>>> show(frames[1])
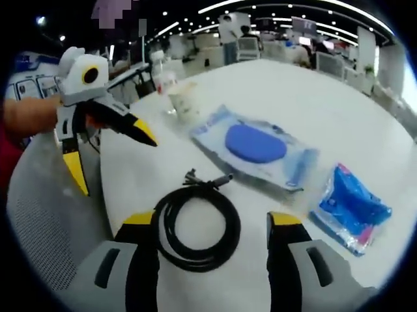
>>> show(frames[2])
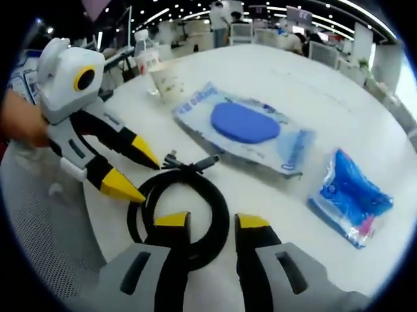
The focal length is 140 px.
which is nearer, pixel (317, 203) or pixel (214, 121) pixel (317, 203)
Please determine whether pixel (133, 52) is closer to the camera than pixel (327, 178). no
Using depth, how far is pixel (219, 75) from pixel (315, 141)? 29.9cm
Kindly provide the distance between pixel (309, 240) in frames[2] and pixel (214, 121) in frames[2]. 19.3cm
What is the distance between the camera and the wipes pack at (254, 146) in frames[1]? 20.6cm
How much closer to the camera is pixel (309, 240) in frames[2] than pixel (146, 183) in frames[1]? 11.2cm
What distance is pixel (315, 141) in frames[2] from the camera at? 16.7cm
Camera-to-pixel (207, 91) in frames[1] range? 43.7cm
